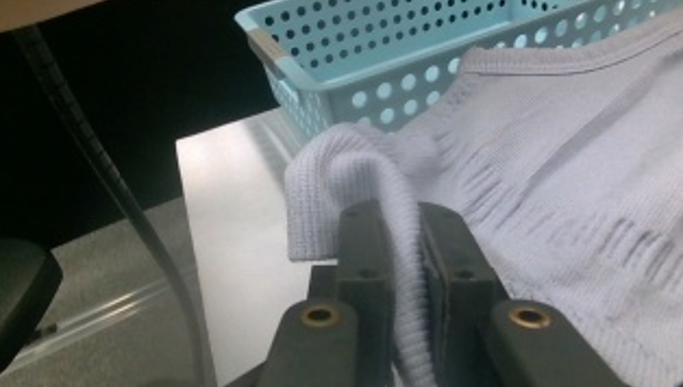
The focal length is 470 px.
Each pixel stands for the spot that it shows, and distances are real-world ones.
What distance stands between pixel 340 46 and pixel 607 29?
22.8 centimetres

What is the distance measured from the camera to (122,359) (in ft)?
3.78

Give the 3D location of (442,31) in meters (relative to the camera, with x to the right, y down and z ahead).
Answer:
(0.101, -0.161, 0.475)

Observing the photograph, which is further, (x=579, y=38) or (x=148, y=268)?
(x=148, y=268)

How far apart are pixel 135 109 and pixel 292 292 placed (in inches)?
46.32

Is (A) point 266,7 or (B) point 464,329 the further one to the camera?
(A) point 266,7

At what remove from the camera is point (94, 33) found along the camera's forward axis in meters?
1.16

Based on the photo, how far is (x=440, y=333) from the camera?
0.08m

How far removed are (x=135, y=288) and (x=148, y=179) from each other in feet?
1.03

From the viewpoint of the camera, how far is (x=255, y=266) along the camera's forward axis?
0.898ft

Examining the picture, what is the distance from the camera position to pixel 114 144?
1296 millimetres

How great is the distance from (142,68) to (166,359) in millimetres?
729

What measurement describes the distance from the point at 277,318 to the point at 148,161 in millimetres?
1239

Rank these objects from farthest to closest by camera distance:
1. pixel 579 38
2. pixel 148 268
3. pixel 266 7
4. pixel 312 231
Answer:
pixel 148 268 > pixel 266 7 > pixel 579 38 > pixel 312 231

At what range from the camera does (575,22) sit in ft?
0.93

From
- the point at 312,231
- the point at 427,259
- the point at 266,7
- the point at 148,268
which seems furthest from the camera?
the point at 148,268

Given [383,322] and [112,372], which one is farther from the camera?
[112,372]

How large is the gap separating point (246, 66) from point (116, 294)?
741mm

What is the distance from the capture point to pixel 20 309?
0.786ft

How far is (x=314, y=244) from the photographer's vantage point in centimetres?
13.2

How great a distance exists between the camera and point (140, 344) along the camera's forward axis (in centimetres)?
117.8

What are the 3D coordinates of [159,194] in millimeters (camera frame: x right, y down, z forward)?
(-539, 4, 1421)

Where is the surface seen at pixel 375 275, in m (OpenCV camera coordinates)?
(0.006, 0.014, 0.080)
